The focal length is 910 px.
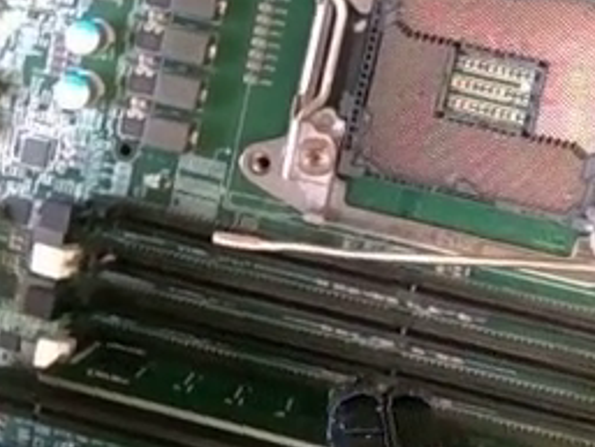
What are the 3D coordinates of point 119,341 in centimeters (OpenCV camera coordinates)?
(-4.1, 2.7, 21.5)

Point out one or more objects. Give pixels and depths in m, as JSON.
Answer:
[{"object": "square silver processor socket", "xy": [496, 82], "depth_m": 0.201}]

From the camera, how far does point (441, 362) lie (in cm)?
21.2

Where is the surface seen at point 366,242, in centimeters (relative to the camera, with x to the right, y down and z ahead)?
(1.6, 0.4, 21.0)

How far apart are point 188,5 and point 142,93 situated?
0.02m

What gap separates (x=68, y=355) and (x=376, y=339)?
6.9cm

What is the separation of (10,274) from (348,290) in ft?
0.27

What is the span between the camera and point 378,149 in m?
0.20

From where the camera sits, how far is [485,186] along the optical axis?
0.20 metres

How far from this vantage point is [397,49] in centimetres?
20.1

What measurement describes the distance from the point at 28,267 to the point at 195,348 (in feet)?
0.15

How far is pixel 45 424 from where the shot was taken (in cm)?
22.4

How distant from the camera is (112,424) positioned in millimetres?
216

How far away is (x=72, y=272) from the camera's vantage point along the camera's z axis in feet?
0.68

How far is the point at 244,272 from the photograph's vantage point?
8.46 inches
